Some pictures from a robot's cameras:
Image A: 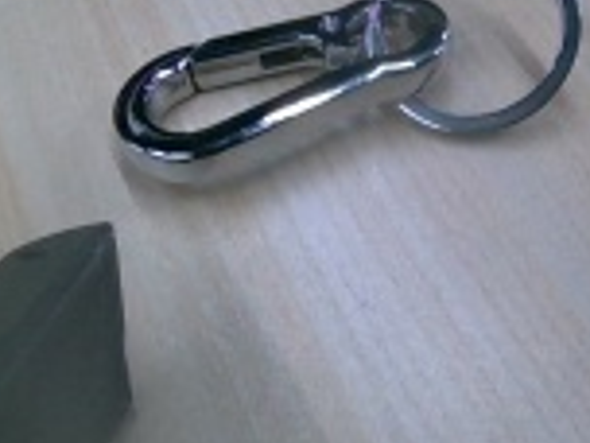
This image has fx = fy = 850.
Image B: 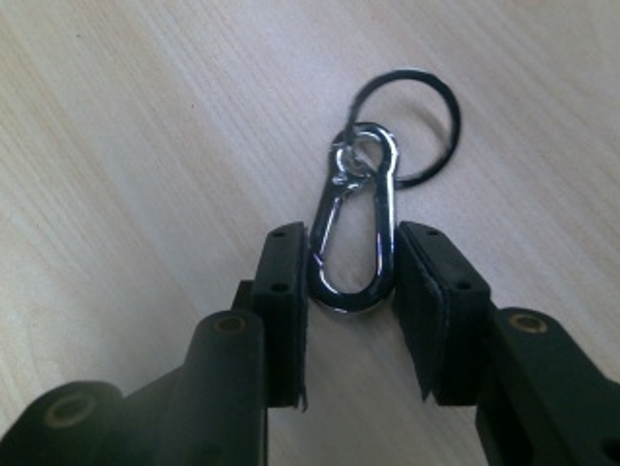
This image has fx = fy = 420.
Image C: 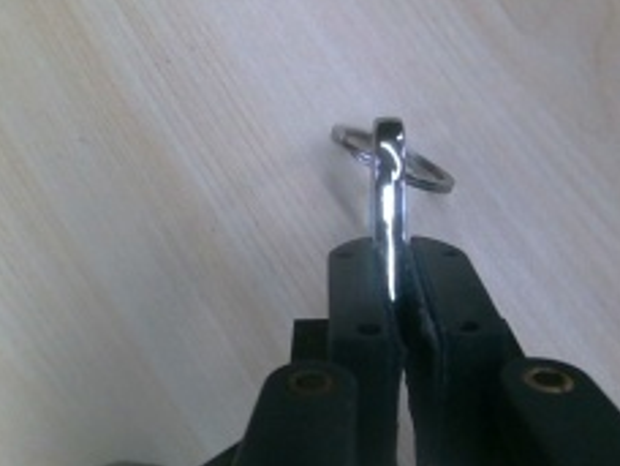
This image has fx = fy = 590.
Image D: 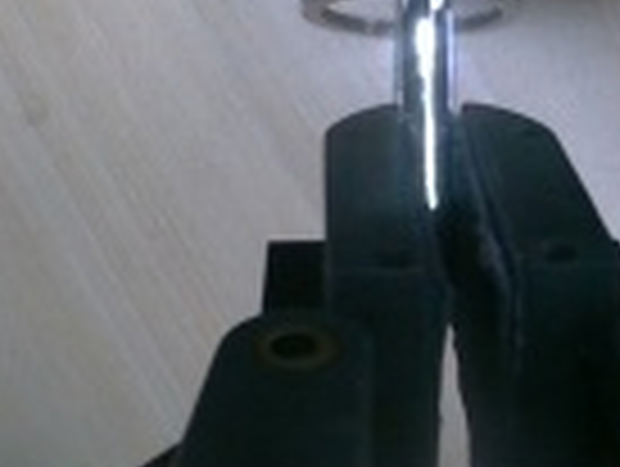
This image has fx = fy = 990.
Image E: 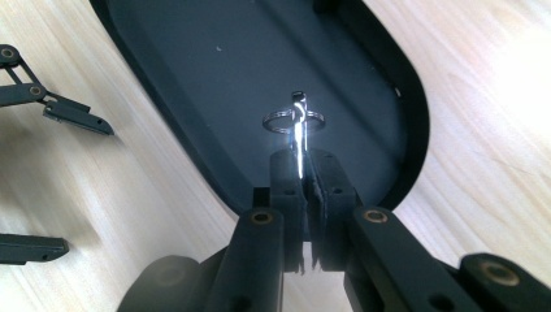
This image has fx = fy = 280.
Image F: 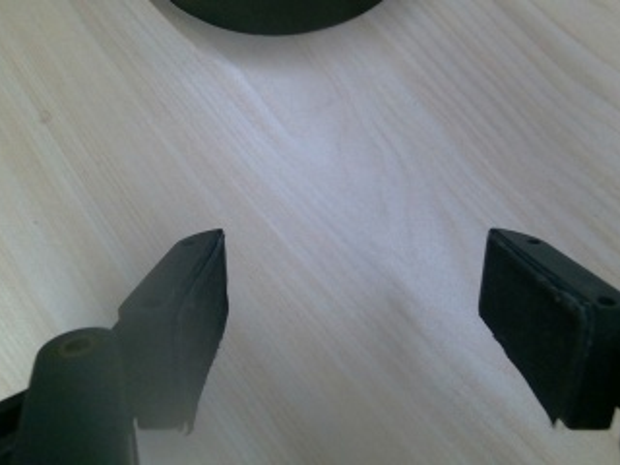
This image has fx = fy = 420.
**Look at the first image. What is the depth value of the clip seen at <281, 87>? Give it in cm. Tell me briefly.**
Looks like 12.7 cm.

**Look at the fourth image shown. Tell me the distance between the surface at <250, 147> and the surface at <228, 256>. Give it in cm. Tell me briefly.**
~2.2 cm

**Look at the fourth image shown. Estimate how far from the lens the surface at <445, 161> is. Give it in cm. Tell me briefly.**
10.1 cm from the camera.

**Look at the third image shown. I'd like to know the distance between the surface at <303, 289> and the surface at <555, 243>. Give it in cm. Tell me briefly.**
~6.4 cm

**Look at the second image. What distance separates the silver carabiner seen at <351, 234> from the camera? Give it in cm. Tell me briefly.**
That's 11.2 cm.

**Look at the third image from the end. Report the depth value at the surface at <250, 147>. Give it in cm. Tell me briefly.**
It's about 19.8 cm away.

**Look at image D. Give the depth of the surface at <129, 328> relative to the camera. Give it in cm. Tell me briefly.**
19.9 cm, roughly.

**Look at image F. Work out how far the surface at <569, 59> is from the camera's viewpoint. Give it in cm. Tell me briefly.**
I'd estimate 17.9 cm.

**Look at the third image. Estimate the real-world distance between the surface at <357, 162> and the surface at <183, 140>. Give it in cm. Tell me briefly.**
My estimate is 4.4 cm.

